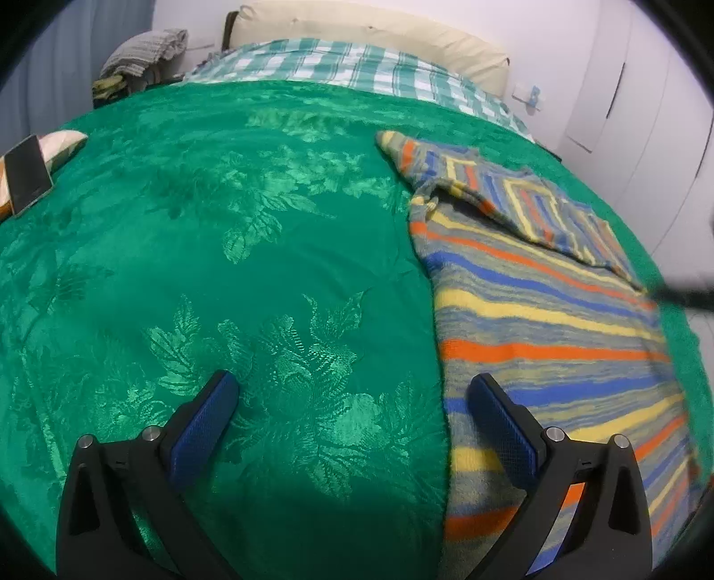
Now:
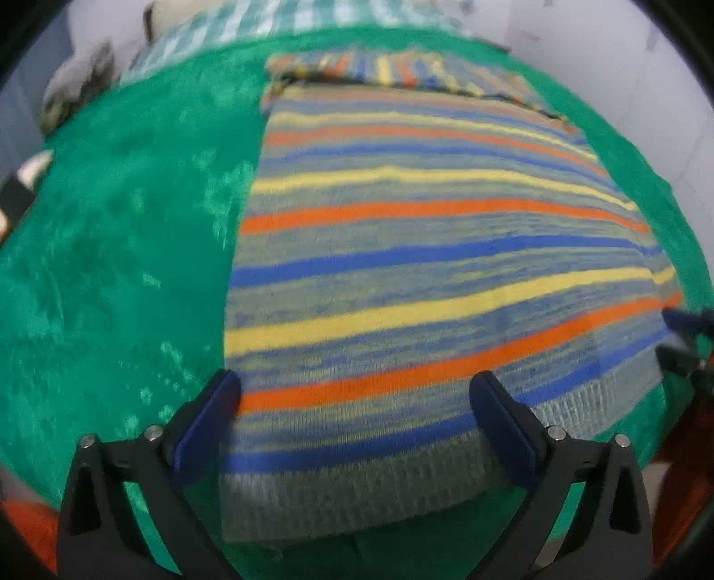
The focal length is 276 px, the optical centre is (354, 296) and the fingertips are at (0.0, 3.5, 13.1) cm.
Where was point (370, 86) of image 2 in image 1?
[516, 238]
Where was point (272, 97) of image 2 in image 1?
[427, 228]
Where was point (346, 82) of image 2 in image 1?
[494, 224]
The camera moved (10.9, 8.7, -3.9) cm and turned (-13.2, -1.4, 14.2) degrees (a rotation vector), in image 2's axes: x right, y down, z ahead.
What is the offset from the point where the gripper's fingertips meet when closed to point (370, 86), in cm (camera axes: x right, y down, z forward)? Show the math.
Same point in image 1: (516, 238)
Lens distortion: too large to triangulate
Depth by eye ≈ 21.4 cm
Right of the camera ≈ 1.6 cm
Down from the camera ≈ -20.6 cm
Offset = (right, down, depth) - fingertips = (1.6, -20.6, 21.4) - (0.0, 3.5, 13.1) = (1.6, -24.1, 8.3) cm
Between the fingers? no
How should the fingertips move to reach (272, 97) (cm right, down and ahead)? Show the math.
Same point in image 1: (427, 228)
Lens distortion: too large to triangulate
Depth by eye ≈ 19.2 cm
Right of the camera ≈ -7.3 cm
Down from the camera ≈ -17.9 cm
Offset = (right, down, depth) - fingertips = (-7.3, -17.9, 19.2) - (0.0, 3.5, 13.1) = (-7.3, -21.4, 6.1) cm
Between the fingers? no
